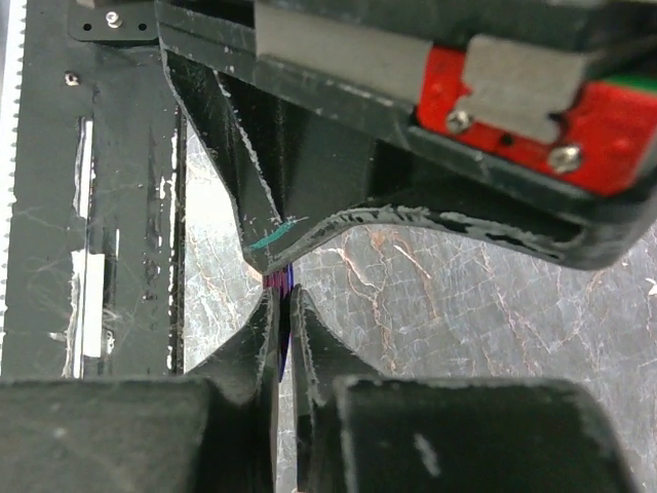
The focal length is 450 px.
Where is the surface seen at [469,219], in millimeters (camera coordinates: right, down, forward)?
(20, -4, 66)

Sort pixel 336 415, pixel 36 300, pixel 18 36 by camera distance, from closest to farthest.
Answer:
pixel 336 415 → pixel 36 300 → pixel 18 36

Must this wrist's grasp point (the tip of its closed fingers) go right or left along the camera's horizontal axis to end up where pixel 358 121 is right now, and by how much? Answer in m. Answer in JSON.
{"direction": "right", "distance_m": 0.019}

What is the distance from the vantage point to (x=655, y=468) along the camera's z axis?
0.314 m

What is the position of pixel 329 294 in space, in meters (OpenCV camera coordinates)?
(0.000, 0.033, 0.309)

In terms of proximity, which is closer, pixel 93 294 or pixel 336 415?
pixel 336 415

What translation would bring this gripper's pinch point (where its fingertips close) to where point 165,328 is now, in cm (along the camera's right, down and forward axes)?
(-9.7, 3.8, 14.5)

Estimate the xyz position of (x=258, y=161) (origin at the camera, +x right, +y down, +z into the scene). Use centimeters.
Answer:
(-1.8, -2.1, 11.1)

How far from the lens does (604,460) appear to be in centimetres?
3.2

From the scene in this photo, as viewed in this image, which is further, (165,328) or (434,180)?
(165,328)

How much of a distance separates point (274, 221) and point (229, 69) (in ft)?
0.169

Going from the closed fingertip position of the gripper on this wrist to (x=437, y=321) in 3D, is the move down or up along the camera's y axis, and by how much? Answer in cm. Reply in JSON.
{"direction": "down", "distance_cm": 3.5}

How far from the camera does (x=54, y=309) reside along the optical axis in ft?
0.936

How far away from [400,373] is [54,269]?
0.247 m

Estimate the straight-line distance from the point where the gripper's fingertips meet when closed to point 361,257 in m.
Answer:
0.170

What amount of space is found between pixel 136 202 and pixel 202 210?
0.047 m

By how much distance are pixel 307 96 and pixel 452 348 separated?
27.2cm

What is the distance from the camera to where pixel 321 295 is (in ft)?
1.011

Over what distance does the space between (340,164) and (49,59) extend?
0.320m

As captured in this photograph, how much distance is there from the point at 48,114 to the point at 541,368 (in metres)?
0.391

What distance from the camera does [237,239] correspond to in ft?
1.009

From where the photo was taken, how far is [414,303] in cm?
31.4

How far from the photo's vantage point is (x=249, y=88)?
98 mm

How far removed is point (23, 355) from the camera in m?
0.279

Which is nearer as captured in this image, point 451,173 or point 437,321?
point 451,173

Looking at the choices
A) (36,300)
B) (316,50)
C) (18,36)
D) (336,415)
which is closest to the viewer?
(336,415)

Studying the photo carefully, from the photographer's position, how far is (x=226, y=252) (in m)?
0.306
